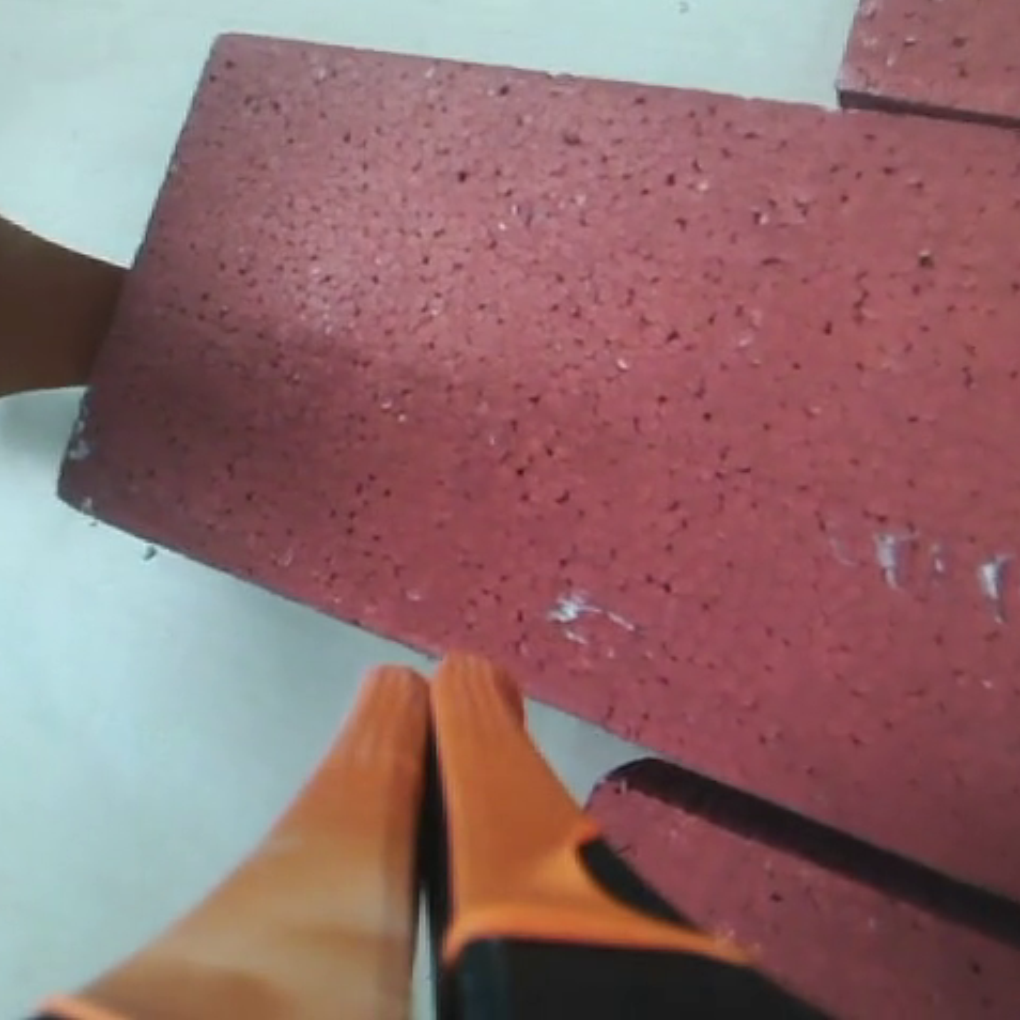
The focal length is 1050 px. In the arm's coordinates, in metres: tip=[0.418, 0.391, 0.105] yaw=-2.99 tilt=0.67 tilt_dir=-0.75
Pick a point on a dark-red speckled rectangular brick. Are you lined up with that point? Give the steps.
Dark-red speckled rectangular brick: at (702, 409)
Spot straight below the gripper: (601, 705)
Error right in the image ≈ 0.019 m
Error up in the image ≈ 0.051 m
Image right, in the arm's axes = (cos(yaw), sin(yaw)) = (cos(-2.99), sin(-2.99)) = (-0.989, -0.151)
Image up, in the arm's axes = (-sin(yaw), cos(yaw)) = (0.151, -0.989)
Move = error right × image right + error up × image up = 0.019 × (-0.989, -0.151) + 0.051 × (0.151, -0.989) = (-0.011, -0.053) m
Goal = tip + move = (0.418, 0.391) + (-0.011, -0.053) = (0.407, 0.338) m
Distance to move = √((-0.011)² + (-0.053)²) = 0.054 m
Lined up (within 0.02 m)? 0.054 ≥ 0.02, so no
